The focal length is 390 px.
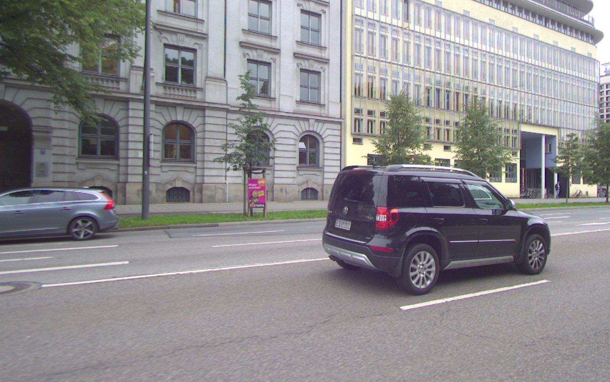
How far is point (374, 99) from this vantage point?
30936mm

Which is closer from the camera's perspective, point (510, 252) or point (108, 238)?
point (510, 252)

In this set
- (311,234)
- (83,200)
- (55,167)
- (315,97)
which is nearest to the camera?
(311,234)

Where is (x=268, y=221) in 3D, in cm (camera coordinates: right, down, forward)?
(-137, 111, 1495)

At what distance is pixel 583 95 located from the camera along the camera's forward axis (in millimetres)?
46550

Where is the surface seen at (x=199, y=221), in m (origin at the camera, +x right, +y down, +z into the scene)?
(-3.96, 1.08, 14.83)

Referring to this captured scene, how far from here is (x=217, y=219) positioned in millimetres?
15143

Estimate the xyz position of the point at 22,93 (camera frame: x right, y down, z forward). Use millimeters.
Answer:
(-13982, -4641, 19788)

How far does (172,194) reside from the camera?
24.3 meters

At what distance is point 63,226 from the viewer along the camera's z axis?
35.1 ft

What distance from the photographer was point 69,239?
10203 mm

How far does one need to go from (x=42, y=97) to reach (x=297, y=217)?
2066 cm

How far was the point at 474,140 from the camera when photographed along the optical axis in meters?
24.7

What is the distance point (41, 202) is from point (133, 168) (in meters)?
12.5

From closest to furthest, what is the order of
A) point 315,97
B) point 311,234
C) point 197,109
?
point 311,234 < point 197,109 < point 315,97

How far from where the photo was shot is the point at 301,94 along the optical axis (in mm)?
34741

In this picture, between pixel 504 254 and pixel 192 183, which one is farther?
pixel 192 183

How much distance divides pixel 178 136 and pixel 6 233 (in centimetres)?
1896

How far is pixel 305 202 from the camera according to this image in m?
5.03

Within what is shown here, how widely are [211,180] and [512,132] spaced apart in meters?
31.8

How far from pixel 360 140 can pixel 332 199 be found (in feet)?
87.2

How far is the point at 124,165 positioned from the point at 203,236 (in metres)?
14.6

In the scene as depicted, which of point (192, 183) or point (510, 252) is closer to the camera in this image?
point (510, 252)
